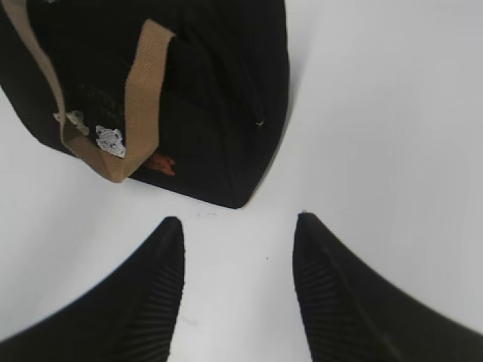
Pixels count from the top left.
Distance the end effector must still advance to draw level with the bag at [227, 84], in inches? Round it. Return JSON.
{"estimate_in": 6}
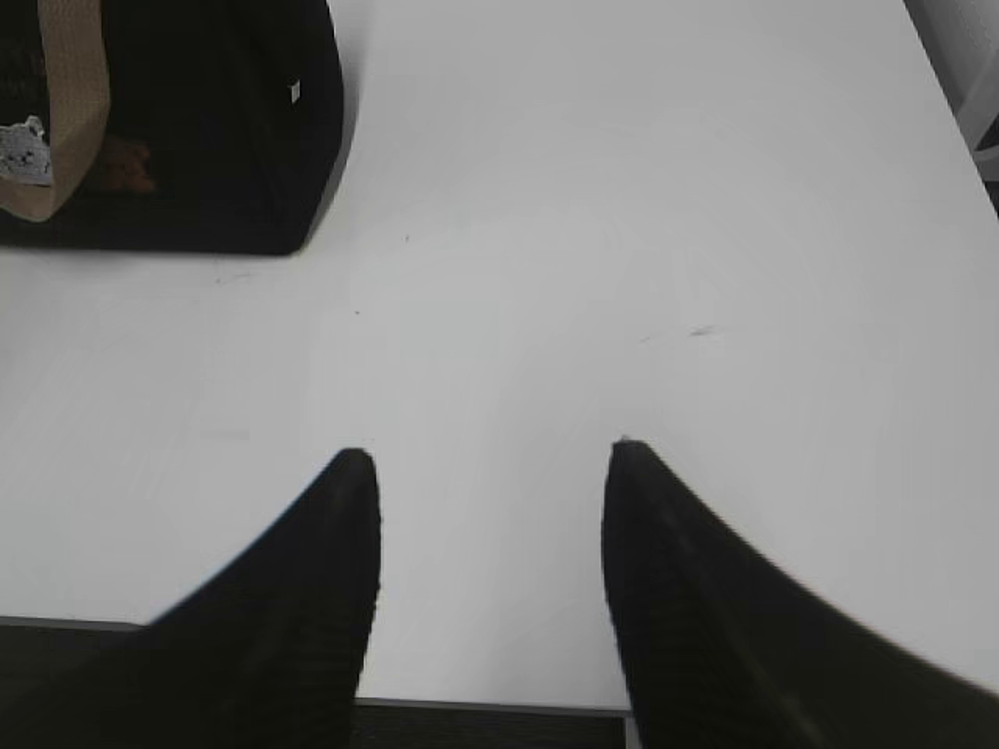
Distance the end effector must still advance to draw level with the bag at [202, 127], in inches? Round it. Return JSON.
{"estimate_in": 11}
